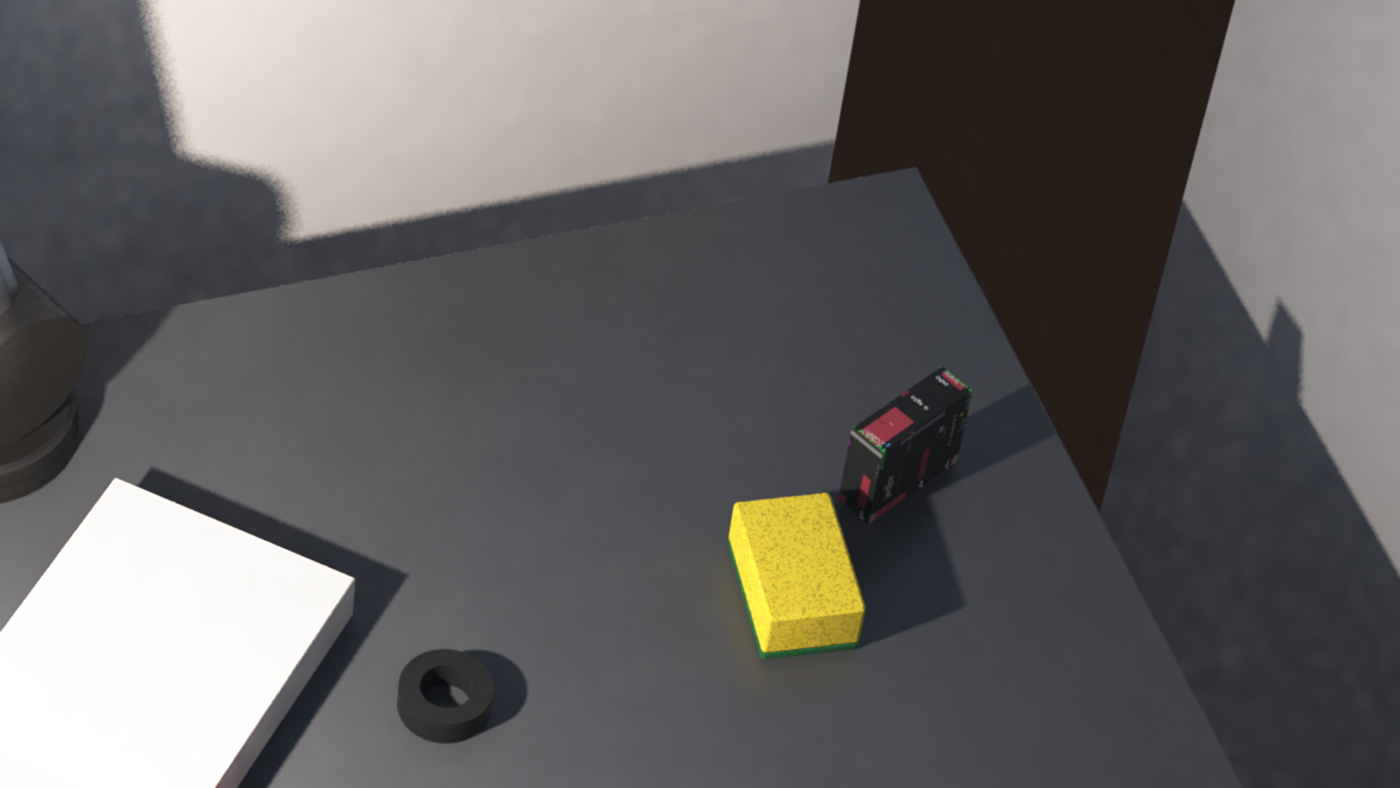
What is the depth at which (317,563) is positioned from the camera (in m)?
2.61

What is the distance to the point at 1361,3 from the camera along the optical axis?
2771 millimetres

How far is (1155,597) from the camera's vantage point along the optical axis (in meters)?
3.28

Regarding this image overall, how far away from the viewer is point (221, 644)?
2.56m

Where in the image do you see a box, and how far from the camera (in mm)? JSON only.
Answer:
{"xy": [904, 444], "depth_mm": 2690}

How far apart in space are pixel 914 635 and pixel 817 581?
3.01 inches

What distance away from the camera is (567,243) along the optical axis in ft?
9.39

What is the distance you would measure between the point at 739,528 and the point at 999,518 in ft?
0.59

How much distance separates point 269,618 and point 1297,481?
2.604 ft

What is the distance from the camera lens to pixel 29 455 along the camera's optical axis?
8.690 feet

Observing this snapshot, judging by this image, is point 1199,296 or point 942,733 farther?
point 1199,296

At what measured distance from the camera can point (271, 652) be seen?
8.416ft

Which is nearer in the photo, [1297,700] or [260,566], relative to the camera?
[260,566]

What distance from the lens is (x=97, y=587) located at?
2.58 metres

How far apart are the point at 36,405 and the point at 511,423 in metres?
0.31

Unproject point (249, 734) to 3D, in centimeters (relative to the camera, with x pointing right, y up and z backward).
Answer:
(-26.3, -19.9, -252.4)

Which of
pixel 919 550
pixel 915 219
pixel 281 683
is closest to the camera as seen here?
pixel 281 683

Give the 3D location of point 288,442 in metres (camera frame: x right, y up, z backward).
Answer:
(-0.259, -0.031, -2.722)
